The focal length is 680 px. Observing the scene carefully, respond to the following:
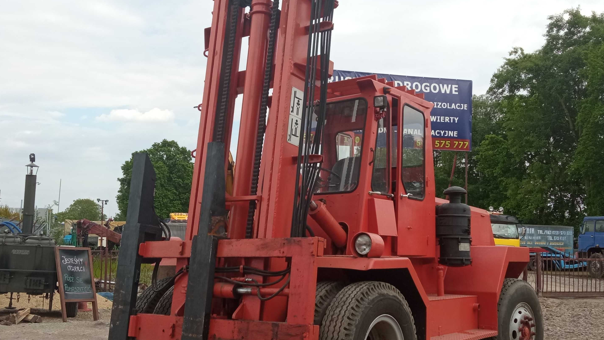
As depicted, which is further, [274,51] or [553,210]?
[553,210]

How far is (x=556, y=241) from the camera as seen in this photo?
3143 cm

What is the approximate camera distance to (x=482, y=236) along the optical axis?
7.63m

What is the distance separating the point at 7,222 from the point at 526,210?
3265 cm

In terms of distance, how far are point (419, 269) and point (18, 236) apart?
28.1 feet

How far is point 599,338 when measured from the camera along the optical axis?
1047 centimetres

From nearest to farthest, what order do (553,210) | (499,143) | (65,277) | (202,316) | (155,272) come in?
(202,316) → (155,272) → (65,277) → (553,210) → (499,143)

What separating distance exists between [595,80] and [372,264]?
1086 inches

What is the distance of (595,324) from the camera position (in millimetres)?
12042

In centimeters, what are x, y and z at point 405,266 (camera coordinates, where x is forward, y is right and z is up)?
(550, 84, -79)

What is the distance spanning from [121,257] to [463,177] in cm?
4736

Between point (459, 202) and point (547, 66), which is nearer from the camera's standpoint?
point (459, 202)

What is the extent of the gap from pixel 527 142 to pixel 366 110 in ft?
123

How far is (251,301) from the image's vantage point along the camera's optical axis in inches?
198

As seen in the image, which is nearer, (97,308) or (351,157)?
(351,157)

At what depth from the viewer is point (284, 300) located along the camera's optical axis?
503 cm

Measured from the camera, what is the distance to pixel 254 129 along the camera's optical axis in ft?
18.4

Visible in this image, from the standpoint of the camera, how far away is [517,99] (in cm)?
4312

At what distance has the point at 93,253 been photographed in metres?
17.4

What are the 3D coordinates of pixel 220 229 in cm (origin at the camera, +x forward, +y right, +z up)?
(520, -62, -46)

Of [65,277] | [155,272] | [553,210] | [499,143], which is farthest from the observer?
[499,143]

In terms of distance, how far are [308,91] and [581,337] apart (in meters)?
7.37

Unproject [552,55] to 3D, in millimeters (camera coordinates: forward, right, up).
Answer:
(41506, 15447, 7056)
